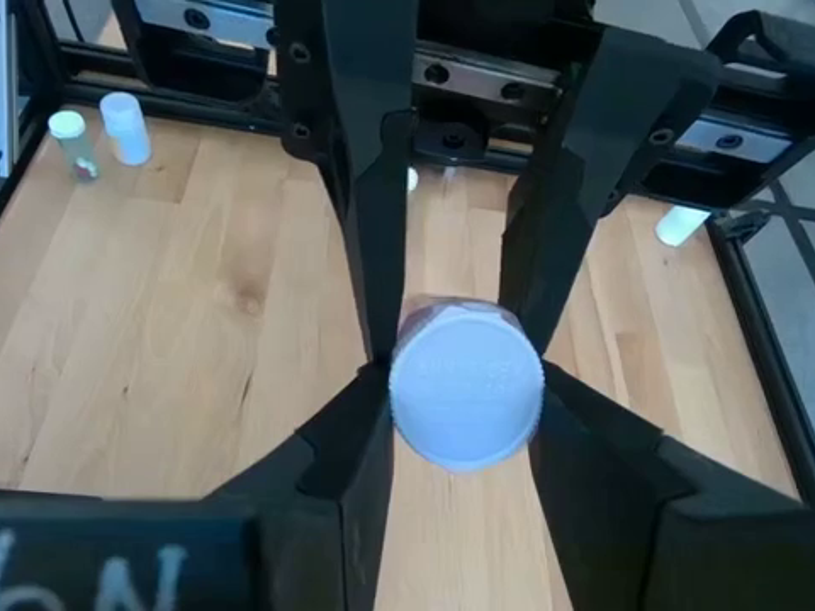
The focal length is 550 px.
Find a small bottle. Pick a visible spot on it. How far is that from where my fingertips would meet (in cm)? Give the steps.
Where the fingertips would meet: at (453, 392), depth ~ 10.9 cm
Small bottle: at (65, 121), depth ~ 46.6 cm
Ahead = object depth - fingertip depth = 46.6 - 10.9 = 35.7 cm
Right of the fingertips ~ -30.0 cm
Down from the fingertips ~ -17.2 cm
Total distance = sqrt(ahead**2 + right**2 + down**2) = sqrt(35.7**2 + (-30.0)**2 + (-17.2)**2) = 49.7 cm
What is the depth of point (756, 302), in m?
0.571
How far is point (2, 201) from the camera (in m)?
0.487
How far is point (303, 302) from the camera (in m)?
0.487
